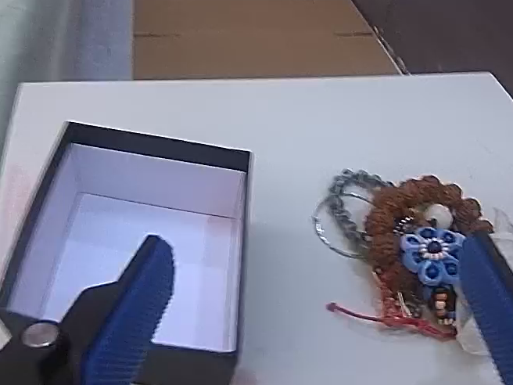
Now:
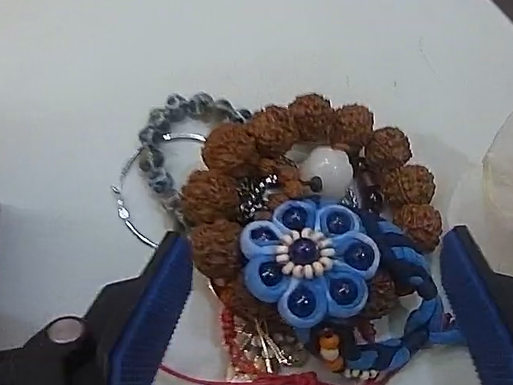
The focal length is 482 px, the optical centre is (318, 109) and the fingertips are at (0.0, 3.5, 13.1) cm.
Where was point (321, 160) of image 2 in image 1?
[436, 210]
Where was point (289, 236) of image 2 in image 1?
[426, 241]
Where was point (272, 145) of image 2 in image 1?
[412, 200]
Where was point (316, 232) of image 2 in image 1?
[439, 239]
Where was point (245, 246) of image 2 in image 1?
[403, 244]
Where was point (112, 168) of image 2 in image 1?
[308, 207]
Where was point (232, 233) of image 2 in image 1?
[396, 238]
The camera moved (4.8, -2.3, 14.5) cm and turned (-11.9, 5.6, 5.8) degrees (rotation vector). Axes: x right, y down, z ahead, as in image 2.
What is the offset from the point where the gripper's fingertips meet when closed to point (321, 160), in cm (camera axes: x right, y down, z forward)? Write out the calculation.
In image 1: (436, 210)
Lens distortion: too large to triangulate
Depth ~ 16.7 cm
Right of the camera = (x - centre x) * depth / focal length = (321 - 318) * 16.7 / 482 = 0.1 cm
Down from the camera = (y - centre y) * depth / focal length = (160 - 109) * 16.7 / 482 = 1.8 cm
From the fingertips = (right, down, depth) - fingertips = (0.1, 1.8, 16.7) - (0.0, 3.5, 13.1) = (0.1, -1.7, 3.6) cm
Would closing now pinch that exact spot? no
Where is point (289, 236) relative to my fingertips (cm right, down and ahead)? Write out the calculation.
In image 1: (426, 241)
Lens distortion: small
Corrected for the turn = (426, 241) rotated by (11.9, -5.6, -5.8) degrees = (382, 128)
Parallax in y = 128 - 236 = -108 px
Pixels from centre = 128 - 109 = 19 px
Depth = (focal length * move down - pixels from centre * move ahead) / parallax = (482 * (-2.3) - 19 * 14.5) / (-108) = (-1108.6 - 275.5) / (-108) = -1384.1 / (-108) = 12.8 cm
Right of the camera = (x - centre x) * depth / focal length = (289 - 318) * 12.8 / 482 = -0.8 cm
Down from the camera = (y - centre y) * depth / focal length = (236 - 109) * 12.8 / 482 = 3.4 cm
From the fingertips = (right, down, depth) - fingertips = (-0.8, 3.4, 12.8) - (0.0, 3.5, 13.1) = (-0.8, -0.1, -0.3) cm
Would closing now pinch that exact spot? yes
